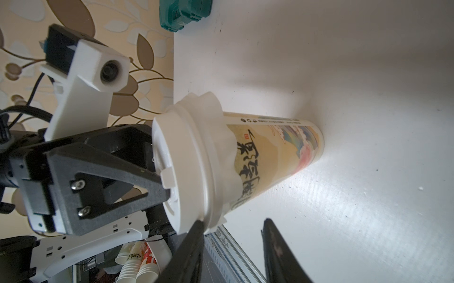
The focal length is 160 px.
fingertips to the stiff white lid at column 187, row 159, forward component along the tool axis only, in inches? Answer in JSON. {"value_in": 0.3}
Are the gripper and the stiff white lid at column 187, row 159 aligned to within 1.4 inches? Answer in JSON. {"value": false}
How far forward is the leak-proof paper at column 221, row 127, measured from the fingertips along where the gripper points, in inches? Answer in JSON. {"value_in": 0.9}
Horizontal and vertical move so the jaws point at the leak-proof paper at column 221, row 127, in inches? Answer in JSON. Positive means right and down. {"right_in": -0.2, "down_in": -2.0}
